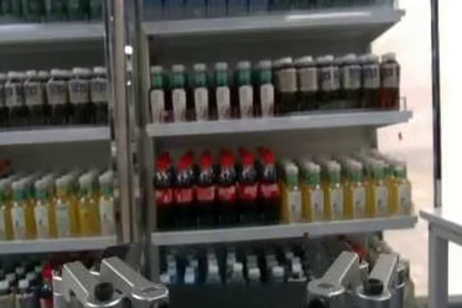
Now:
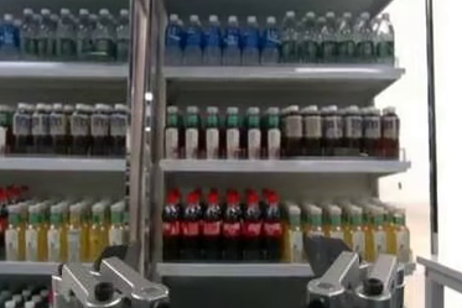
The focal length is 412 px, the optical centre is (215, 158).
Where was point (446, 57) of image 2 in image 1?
out of view
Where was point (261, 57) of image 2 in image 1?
[249, 5]
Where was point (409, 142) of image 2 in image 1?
[410, 90]
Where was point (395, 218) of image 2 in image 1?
[396, 171]
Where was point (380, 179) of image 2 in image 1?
[380, 130]
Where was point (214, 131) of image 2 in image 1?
[203, 90]
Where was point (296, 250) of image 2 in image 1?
[295, 211]
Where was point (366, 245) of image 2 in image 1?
[366, 201]
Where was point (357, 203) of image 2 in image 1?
[356, 157]
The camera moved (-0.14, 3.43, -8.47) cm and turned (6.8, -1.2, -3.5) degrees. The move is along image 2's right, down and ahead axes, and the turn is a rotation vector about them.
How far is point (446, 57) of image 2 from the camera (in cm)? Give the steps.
Match in image 1: out of view, so can't triangulate
Depth by eye ≈ 198.2 cm
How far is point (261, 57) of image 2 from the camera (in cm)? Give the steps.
Match in image 1: (249, 5)
Lens distortion: small
Without the rotation = (249, 5) rotated by (-6.8, 1.2, 3.5) degrees = (264, 61)
Parallax in y = 61 - 57 = 4 px, too small to triangulate
Depth by eye ≈ 152.9 cm
